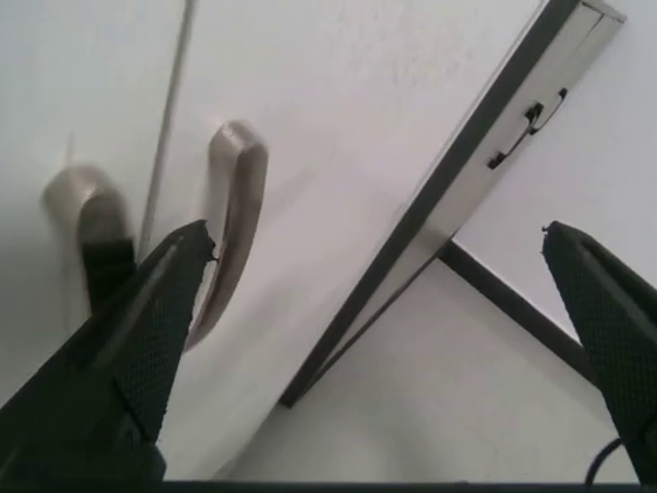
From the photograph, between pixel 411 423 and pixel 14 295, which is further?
pixel 411 423

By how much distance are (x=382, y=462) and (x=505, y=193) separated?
27.25 inches

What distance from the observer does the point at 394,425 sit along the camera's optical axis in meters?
1.012

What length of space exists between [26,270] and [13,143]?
3.7 cm

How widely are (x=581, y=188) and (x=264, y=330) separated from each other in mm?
971

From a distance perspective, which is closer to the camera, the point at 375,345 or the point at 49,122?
the point at 49,122

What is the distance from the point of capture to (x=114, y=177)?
13.2 cm

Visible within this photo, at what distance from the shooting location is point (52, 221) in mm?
122

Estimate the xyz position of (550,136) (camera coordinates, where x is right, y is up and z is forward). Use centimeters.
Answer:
(51.5, 25.6, 101.0)

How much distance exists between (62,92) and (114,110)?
1.5cm

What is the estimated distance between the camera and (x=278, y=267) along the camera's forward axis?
282mm

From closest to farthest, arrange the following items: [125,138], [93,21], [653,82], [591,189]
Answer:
[93,21], [125,138], [653,82], [591,189]

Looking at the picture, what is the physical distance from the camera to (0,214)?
0.109 meters

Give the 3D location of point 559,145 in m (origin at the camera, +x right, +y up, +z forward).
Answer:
(0.531, 0.232, 1.003)

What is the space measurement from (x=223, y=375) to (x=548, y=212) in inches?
39.11

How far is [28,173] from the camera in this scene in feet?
0.360

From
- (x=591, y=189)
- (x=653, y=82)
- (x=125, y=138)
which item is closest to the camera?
(x=125, y=138)

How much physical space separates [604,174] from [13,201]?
3.711 ft

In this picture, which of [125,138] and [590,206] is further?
[590,206]

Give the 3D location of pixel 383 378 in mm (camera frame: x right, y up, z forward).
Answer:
(136, -326, 1089)

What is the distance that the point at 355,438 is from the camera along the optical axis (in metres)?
0.959

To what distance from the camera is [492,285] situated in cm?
123.1

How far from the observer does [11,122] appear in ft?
0.332
